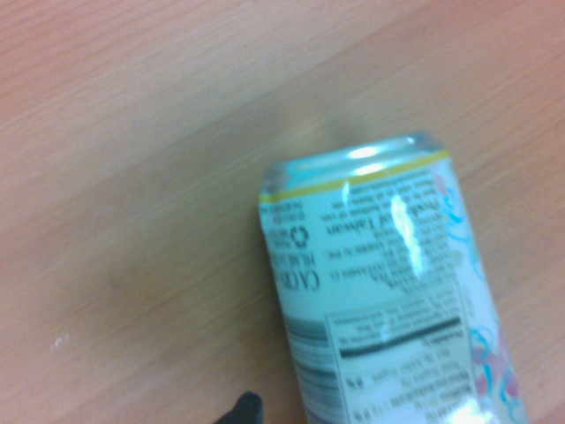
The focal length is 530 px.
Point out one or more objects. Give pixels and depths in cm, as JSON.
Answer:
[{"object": "can", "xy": [389, 291], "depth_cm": 12.2}]

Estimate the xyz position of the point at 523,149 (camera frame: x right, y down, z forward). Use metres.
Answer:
(0.078, -0.021, 0.174)

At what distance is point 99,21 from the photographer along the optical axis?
15.3 centimetres

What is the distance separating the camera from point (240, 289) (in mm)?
158

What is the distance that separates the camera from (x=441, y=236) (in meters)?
0.126

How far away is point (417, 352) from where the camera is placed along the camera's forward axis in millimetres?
122

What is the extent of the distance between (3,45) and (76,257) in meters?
0.062

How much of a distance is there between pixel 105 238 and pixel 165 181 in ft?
0.077

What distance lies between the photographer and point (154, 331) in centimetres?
15.4

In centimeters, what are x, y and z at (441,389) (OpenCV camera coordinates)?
(3.6, 4.0, 12.3)

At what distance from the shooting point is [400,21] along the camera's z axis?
16.8 centimetres

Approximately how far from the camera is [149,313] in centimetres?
15.4

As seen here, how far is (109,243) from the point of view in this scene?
152 mm

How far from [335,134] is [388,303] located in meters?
0.062

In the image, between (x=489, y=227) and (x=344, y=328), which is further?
(x=489, y=227)

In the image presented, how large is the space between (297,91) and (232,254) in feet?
0.174
